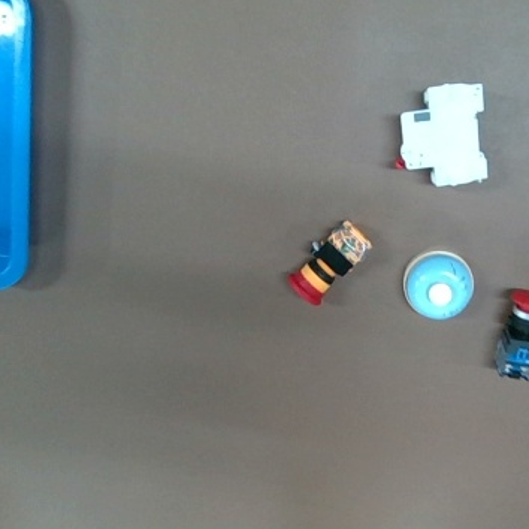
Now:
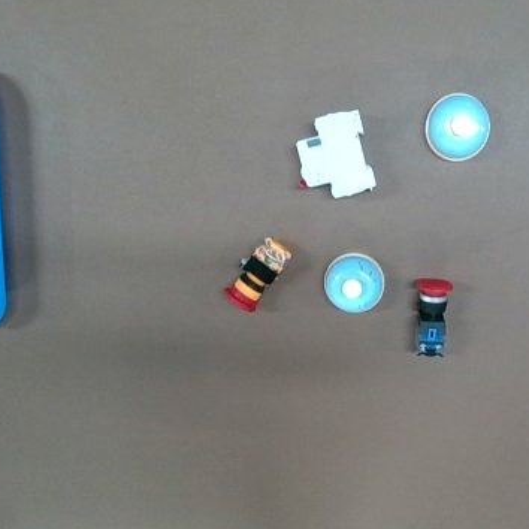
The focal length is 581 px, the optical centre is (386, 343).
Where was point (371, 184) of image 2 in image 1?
[481, 175]
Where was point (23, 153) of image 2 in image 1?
[62, 82]
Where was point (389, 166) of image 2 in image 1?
[499, 154]
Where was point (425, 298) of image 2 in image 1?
[519, 313]
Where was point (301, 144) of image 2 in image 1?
[406, 116]
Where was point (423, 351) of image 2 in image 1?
[507, 372]
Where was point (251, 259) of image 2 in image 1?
[326, 244]
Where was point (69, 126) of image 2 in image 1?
[123, 56]
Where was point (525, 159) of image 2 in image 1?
out of view
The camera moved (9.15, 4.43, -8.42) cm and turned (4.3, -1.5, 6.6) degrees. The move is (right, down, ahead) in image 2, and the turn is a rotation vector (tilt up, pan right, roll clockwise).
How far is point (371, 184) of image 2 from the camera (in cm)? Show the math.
In image 1: (481, 175)
Lens distortion: small
With the camera's turn undone = (481, 175) rotated by (-4.3, 1.5, -6.6) degrees = (477, 210)
Parallax in x = 477 - 371 = 106 px
Pixels from centre = 477 - 386 = 91 px
Depth = (focal length · move right - pixels from centre · move ahead) / parallax = (581 · 9.15 - 91 · (-8.42)) / 106 = (5316.15 - (-766.22)) / 106 = 6082.37 / 106 = 57.4 cm
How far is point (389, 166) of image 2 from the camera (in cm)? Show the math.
In image 1: (499, 154)
Lens distortion: small
With the camera's turn undone = (499, 154) rotated by (-4.3, 1.5, -6.6) degrees = (493, 188)
Parallax in x = 493 - 389 = 104 px
Pixels from centre = 493 - 386 = 107 px
Depth = (focal length · move right - pixels from centre · move ahead) / parallax = (581 · 9.15 - 107 · (-8.42)) / 104 = (5316.15 - (-900.94)) / 104 = 6217.09 / 104 = 59.8 cm
